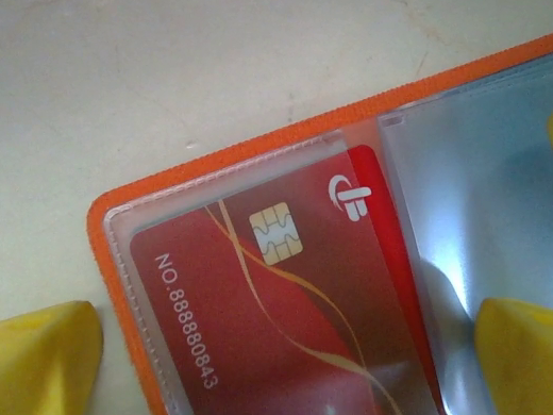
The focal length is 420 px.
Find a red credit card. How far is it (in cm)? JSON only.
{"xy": [268, 283], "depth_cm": 8.7}
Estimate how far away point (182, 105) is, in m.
0.097
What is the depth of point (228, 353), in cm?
8.7
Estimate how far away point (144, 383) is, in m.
0.089
